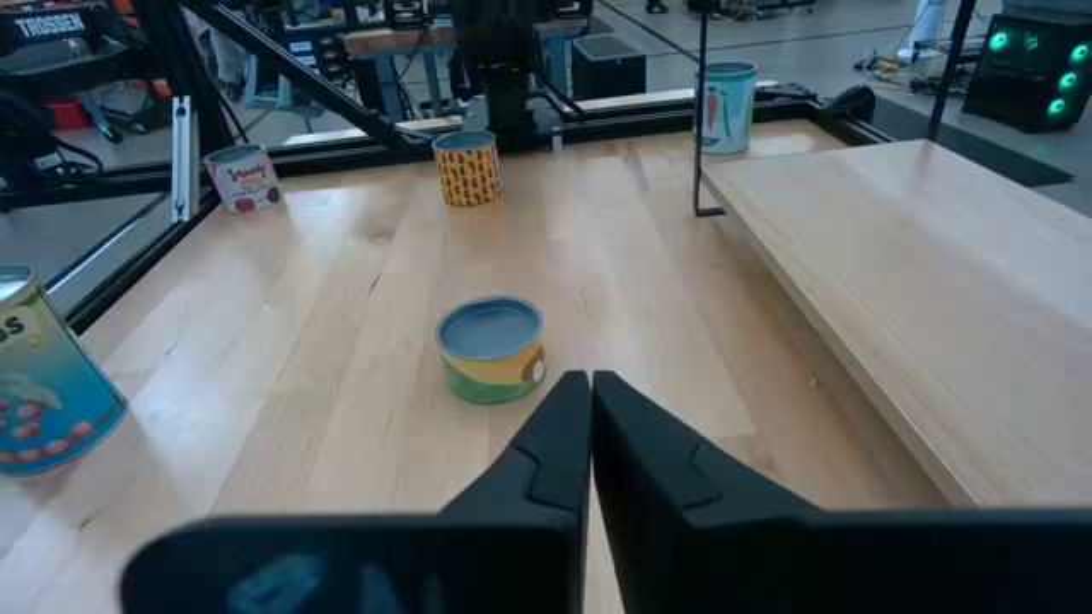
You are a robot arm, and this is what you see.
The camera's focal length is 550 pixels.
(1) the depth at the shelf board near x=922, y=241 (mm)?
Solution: 335 millimetres
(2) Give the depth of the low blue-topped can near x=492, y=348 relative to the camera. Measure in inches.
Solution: 12.9 inches
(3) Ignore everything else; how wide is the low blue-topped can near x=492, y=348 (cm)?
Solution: 5.9 centimetres
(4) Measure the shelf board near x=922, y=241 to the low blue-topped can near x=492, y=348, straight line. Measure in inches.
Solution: 10.6 inches
